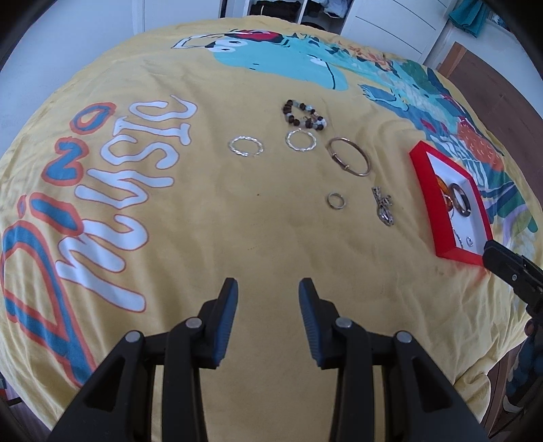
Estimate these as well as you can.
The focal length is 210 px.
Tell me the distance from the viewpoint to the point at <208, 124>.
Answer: 23.5 centimetres.
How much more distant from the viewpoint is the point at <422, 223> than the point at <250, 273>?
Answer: 7.1 centimetres.
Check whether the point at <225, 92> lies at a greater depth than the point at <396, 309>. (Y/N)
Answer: Y.
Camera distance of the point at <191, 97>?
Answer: 25.2 centimetres.
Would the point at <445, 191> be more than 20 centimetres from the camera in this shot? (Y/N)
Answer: Y.
